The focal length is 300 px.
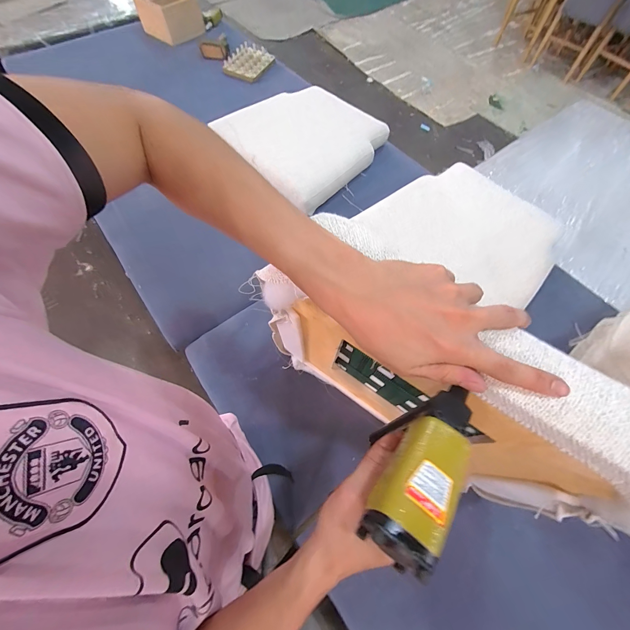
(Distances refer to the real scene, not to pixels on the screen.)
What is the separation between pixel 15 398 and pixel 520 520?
773mm

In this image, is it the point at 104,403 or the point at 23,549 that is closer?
the point at 23,549

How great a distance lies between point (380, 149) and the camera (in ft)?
3.560

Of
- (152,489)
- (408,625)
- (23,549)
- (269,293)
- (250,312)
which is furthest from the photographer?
(250,312)

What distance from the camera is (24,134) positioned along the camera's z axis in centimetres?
16.3

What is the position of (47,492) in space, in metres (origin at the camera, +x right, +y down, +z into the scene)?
(-0.135, 0.089, 0.150)

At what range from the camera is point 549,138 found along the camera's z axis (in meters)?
1.310

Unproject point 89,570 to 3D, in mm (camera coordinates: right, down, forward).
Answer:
(-124, 140, 164)

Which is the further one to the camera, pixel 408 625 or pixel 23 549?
pixel 408 625

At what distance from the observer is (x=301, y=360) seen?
690mm

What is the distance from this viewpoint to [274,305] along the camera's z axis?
343mm

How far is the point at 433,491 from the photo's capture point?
0.194m

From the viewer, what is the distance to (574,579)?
536mm

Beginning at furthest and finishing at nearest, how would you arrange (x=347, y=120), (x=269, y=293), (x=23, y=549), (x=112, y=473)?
(x=347, y=120) > (x=269, y=293) > (x=112, y=473) > (x=23, y=549)

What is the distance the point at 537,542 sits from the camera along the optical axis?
55.4cm

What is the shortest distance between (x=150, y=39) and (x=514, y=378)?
199.0cm

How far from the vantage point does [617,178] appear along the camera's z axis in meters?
1.246

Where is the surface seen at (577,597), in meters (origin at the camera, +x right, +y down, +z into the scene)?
(0.463, 0.500, 0.527)

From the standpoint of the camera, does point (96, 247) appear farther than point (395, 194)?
Yes

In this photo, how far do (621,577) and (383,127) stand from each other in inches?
50.11

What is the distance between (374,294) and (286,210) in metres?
0.098

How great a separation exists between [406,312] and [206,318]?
2.168ft

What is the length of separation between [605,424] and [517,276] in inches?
24.97
